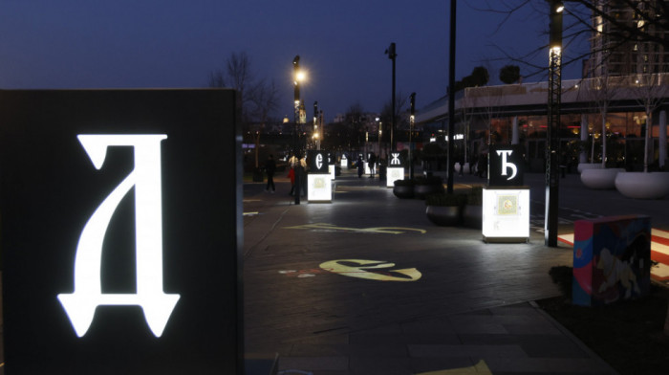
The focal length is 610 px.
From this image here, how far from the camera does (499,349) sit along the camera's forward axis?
5.27 meters

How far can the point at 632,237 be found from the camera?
7051mm

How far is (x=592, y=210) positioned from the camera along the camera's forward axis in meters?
19.1

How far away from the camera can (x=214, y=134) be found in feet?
7.15

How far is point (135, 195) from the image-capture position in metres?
2.22

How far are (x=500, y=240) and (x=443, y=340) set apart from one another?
6852 mm

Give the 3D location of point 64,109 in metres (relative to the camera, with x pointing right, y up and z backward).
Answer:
(-0.97, 0.28, -2.19)

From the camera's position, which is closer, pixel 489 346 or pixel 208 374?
pixel 208 374

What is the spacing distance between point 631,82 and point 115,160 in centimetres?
4914

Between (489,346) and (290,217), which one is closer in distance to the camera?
(489,346)

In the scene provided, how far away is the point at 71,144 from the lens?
7.25ft

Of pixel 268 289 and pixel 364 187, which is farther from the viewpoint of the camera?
pixel 364 187

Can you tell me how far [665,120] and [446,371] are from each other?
52718 mm

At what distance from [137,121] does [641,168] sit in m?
52.7

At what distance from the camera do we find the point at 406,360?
16.5ft

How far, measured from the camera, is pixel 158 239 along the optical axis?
87.7 inches

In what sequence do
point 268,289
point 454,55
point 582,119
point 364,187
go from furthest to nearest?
point 582,119 → point 364,187 → point 454,55 → point 268,289

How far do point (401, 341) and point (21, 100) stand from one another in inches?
164

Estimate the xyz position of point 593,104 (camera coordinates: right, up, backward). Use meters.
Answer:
(21.07, 6.74, -49.53)

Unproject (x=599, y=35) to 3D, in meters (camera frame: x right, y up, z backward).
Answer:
(2.87, 1.64, -6.59)

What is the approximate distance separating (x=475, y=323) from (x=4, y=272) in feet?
15.9

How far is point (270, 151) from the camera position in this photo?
79875 millimetres

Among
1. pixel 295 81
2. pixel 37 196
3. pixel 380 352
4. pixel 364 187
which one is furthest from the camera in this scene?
pixel 364 187
